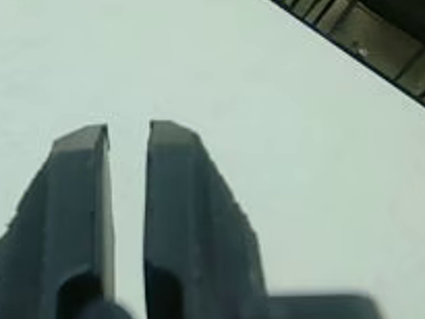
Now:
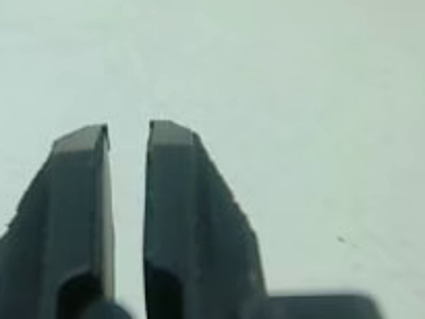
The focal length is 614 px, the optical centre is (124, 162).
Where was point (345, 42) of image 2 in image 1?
[201, 73]
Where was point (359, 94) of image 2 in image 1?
[209, 123]
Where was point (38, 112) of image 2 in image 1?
out of view
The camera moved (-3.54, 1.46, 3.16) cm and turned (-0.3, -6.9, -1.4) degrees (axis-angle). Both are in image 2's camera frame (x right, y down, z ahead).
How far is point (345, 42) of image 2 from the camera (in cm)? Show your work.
Match in image 1: (201, 73)
Lens distortion: small
Without the rotation = (201, 73) rotated by (0.3, 6.9, 1.4) degrees = (280, 70)
Disparity in x = 280 − 345 = -65 px
Pixels from centre = 280 − 124 = 156 px
Depth = (focal length × move right − pixels from centre × move ahead) ÷ disparity = (614 × (-3.54) − 156 × 3.16) ÷ (-65) = (-2173.56 − 492.96) ÷ (-65) = -2666.52 ÷ (-65) = 41.0 cm
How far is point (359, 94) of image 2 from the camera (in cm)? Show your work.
Match in image 1: (209, 123)
Lens distortion: small
Without the rotation = (209, 123) rotated by (0.3, 6.9, 1.4) degrees = (287, 122)
Disparity in x = 287 − 359 = -72 px
Pixels from centre = 287 − 124 = 163 px
Depth = (focal length × move right − pixels from centre × move ahead) ÷ disparity = (614 × (-3.54) − 163 × 3.16) ÷ (-72) = (-2173.56 − 515.08) ÷ (-72) = -2688.64 ÷ (-72) = 37.3 cm
